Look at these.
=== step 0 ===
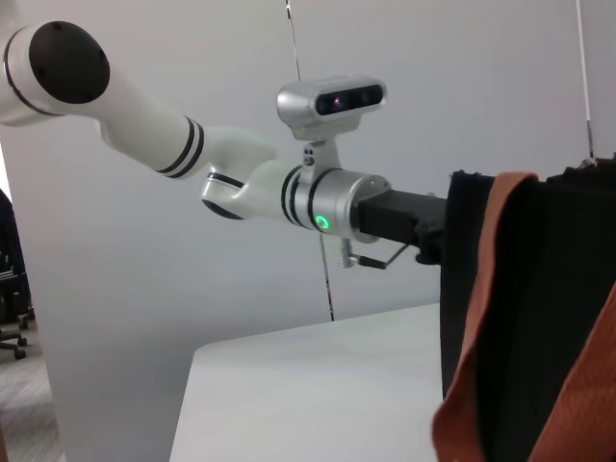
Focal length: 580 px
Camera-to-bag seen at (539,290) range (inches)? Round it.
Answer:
12 inches.
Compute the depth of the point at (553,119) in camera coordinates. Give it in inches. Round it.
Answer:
33 inches.
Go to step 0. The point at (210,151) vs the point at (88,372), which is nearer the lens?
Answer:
The point at (210,151).
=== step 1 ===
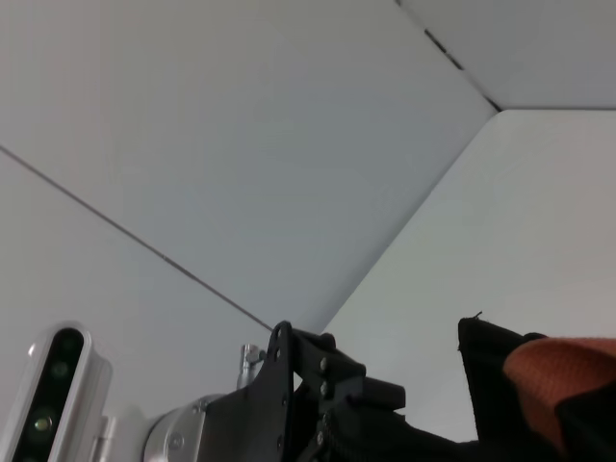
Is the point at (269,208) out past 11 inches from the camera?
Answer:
Yes.
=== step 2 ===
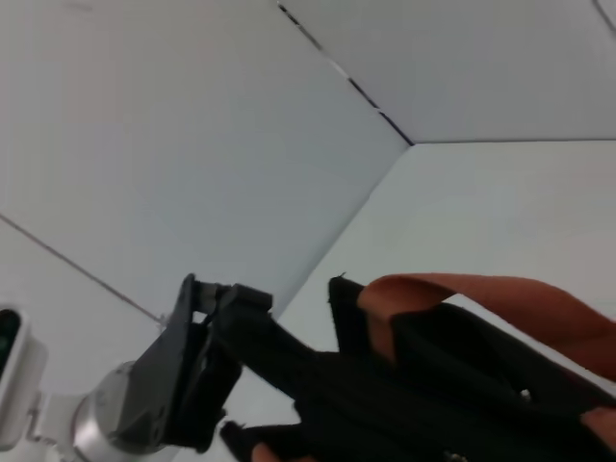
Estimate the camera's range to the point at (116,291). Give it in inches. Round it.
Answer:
28 inches.
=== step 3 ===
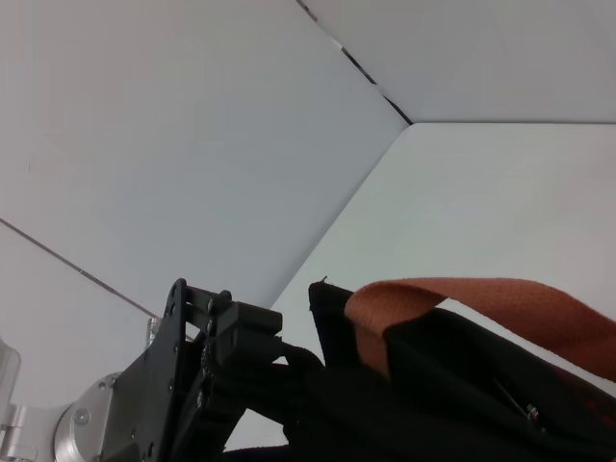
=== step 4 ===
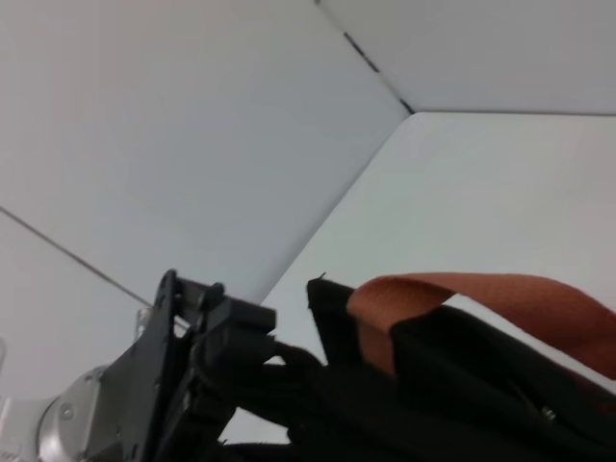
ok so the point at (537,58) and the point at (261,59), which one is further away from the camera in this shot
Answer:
The point at (261,59).
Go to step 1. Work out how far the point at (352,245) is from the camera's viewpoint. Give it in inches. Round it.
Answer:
29 inches.
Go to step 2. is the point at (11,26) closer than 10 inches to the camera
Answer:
No.
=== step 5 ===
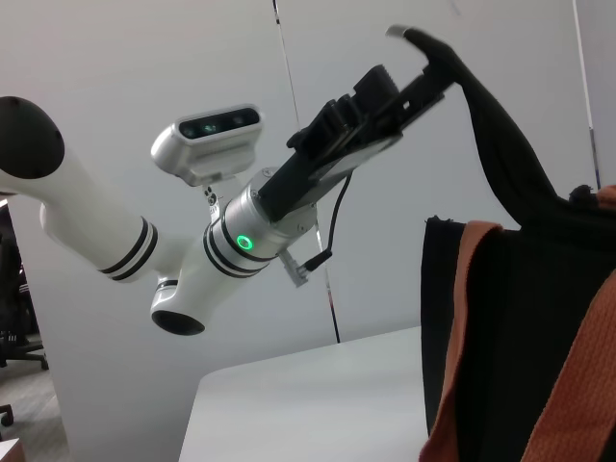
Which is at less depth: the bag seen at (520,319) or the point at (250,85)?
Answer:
The bag seen at (520,319).
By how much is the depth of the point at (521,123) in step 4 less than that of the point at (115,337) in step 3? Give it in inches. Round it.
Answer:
4 inches.
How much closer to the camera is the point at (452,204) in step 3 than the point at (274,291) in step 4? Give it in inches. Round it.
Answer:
5 inches.
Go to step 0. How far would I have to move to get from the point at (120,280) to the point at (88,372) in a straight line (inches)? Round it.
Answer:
5 inches.
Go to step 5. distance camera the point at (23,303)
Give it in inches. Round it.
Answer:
130 inches.
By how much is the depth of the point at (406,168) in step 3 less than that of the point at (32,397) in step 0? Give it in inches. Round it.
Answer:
74 inches.
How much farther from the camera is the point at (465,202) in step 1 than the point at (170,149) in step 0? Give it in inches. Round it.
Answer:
6 inches.
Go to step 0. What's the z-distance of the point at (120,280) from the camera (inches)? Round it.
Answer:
30 inches.
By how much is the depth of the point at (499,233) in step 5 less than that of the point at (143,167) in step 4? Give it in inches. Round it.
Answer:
13 inches.
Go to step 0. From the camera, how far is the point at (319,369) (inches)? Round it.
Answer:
25 inches.
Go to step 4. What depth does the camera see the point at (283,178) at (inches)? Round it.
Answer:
29 inches.
